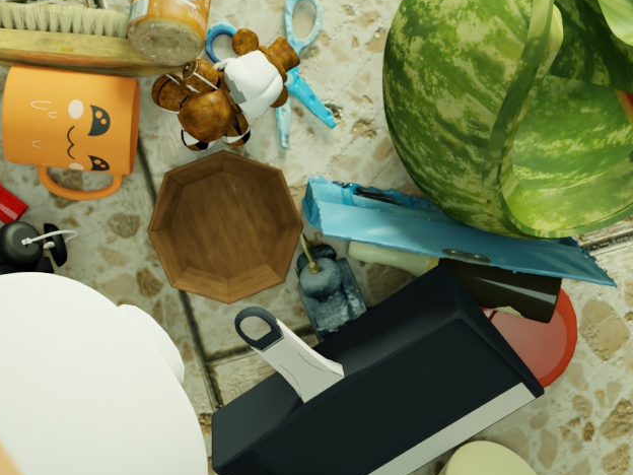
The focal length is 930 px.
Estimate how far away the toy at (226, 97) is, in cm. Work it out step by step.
Opposite edges: (178, 122), (297, 53)
Real size ≈ 11.2 cm
Size in the image = √((297 − 178)² + (122 − 53)²) = 138 px
Distance = focal length × real size / size in the image = 930 × 11.2 / 138 = 75.5 cm
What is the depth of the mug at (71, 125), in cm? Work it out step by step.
Opposite edges: (1, 133), (138, 133)
Real size ≈ 11.1 cm
Size in the image = 138 − 1 = 137 px
Distance = focal length × real size / size in the image = 930 × 11.1 / 137 = 75.4 cm
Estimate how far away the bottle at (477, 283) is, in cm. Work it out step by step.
Opposite edges: (349, 258), (560, 298)
Real size ≈ 18.6 cm
Size in the image = √((560 − 349)² + (298 − 258)²) = 215 px
Distance = focal length × real size / size in the image = 930 × 18.6 / 215 = 80.5 cm
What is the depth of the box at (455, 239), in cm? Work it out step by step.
Opposite edges: (302, 203), (592, 257)
Real size ≈ 23.8 cm
Size in the image = √((592 − 302)² + (257 − 203)²) = 295 px
Distance = focal length × real size / size in the image = 930 × 23.8 / 295 = 75.0 cm
